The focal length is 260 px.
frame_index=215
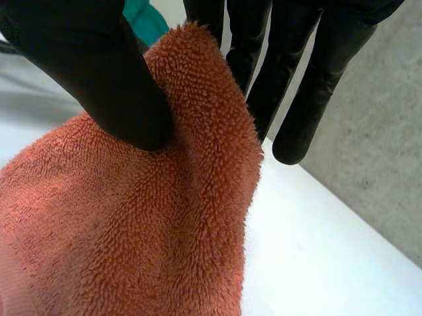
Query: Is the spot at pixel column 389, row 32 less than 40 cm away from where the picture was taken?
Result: No
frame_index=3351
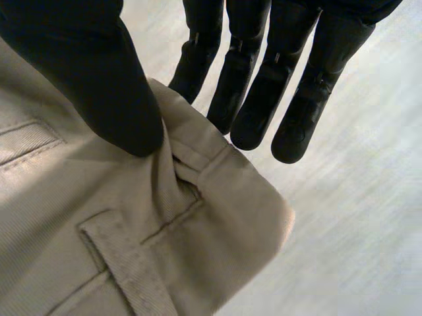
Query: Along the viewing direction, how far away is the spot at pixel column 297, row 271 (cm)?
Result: 43.6 cm
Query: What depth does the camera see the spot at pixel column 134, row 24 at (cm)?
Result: 71.3 cm
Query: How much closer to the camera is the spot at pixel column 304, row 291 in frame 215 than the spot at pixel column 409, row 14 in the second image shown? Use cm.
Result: 35.7 cm
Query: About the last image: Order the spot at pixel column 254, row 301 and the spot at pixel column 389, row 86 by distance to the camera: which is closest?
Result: The spot at pixel column 254, row 301
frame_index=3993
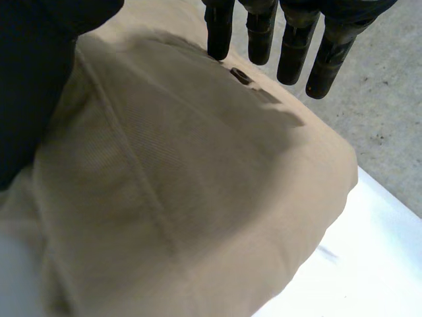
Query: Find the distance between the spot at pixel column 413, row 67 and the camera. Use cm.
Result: 53.2 cm
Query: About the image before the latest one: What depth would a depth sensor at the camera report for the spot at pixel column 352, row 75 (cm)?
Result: 61.0 cm
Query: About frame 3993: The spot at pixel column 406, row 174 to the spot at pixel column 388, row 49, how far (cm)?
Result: 26.9 cm
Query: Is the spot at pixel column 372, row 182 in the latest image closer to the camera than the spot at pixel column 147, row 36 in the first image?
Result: Yes
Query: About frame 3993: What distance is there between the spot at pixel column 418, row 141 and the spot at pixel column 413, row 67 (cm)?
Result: 15.3 cm
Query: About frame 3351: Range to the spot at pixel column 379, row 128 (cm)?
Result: 54.7 cm
